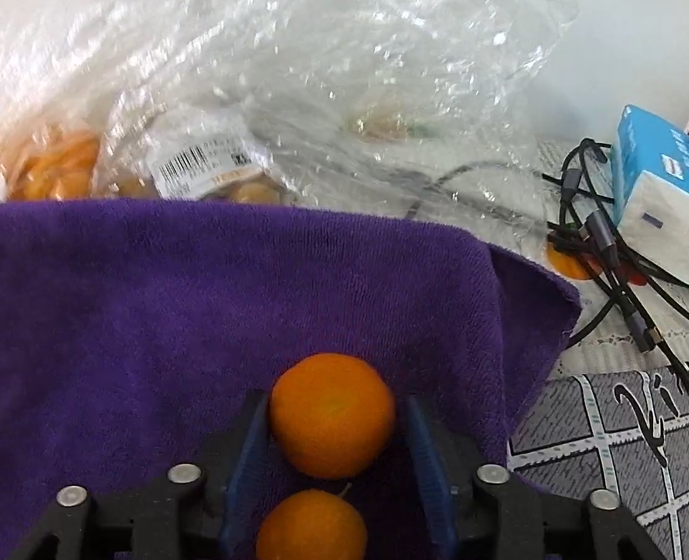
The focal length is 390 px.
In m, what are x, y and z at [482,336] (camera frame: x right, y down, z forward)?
(0.045, 0.018, 0.119)

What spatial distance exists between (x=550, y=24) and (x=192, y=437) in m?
0.274

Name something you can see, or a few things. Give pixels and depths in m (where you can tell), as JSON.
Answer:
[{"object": "big orange", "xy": [332, 414], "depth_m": 0.100}, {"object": "blue tissue pack", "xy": [672, 207]}]

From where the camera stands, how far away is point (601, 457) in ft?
0.381

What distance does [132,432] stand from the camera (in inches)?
4.82

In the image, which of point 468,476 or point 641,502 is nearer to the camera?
point 468,476

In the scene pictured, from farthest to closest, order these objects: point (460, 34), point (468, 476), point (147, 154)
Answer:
1. point (147, 154)
2. point (460, 34)
3. point (468, 476)

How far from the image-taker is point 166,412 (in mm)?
129

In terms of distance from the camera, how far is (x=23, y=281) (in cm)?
16.1

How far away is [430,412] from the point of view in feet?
0.324

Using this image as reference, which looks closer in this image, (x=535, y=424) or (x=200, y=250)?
(x=535, y=424)

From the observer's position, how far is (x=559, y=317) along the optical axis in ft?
0.475

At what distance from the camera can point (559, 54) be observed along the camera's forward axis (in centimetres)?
23.6

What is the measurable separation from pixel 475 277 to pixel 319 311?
0.202 feet

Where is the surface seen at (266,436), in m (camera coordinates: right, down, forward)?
(-0.021, 0.042, 0.097)

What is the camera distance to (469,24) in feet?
0.461

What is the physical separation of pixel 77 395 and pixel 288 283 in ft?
0.341

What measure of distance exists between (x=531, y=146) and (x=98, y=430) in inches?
10.63
